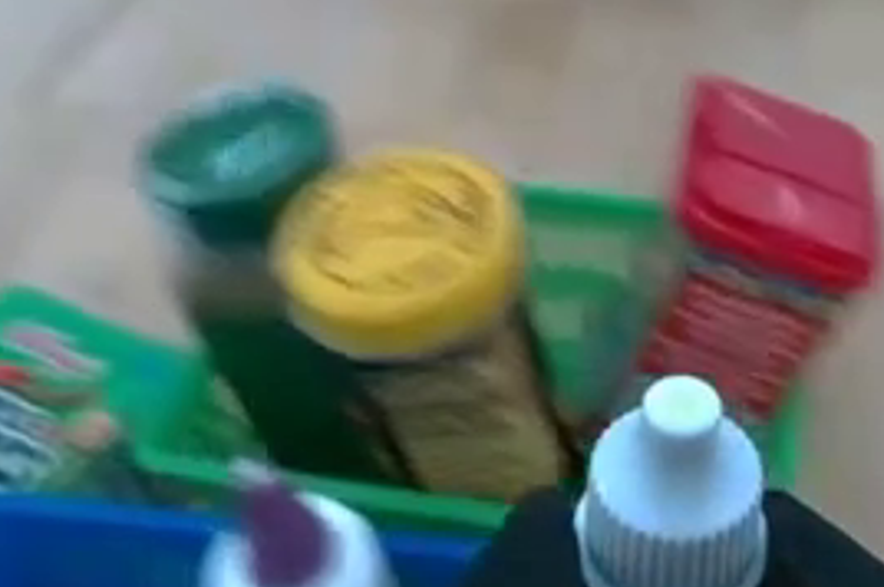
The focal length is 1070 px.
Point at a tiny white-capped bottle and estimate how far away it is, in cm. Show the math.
Position in the image: (671, 549)
Edges: (582, 576), (763, 565)
Span in the image = √((763 − 582)² + (576 − 565)²) = 181 px
Actual span ≈ 1.5 cm
Distance = focal length × actual span / span in the image = 1070 × 1.5 / 181 = 8.9 cm
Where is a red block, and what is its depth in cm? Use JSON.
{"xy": [773, 186], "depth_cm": 22.5}
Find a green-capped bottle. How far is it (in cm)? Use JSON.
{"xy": [235, 159], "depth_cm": 22.8}
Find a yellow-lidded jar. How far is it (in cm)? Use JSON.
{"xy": [394, 265], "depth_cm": 20.2}
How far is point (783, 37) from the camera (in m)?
0.450
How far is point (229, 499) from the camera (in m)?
0.236
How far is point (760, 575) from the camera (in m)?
0.089
